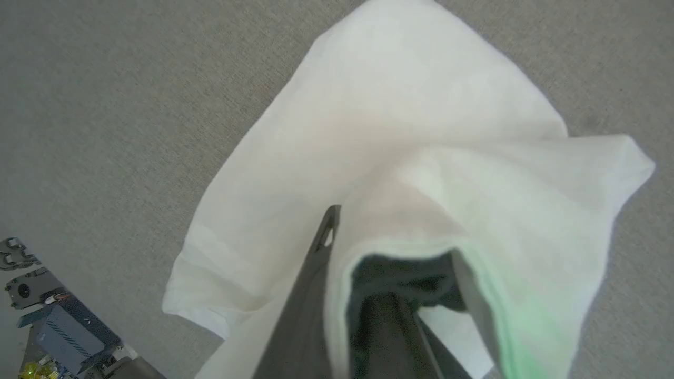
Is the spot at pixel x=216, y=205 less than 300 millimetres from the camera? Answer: yes
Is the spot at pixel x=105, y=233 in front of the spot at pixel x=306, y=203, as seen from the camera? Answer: no
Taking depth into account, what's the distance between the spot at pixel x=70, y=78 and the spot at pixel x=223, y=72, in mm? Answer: 107 millimetres
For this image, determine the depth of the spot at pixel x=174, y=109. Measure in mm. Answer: 153 millimetres
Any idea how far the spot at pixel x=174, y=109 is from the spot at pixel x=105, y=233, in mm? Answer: 97 millimetres
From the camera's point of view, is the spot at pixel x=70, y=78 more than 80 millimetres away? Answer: yes
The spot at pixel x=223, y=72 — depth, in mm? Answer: 151 millimetres
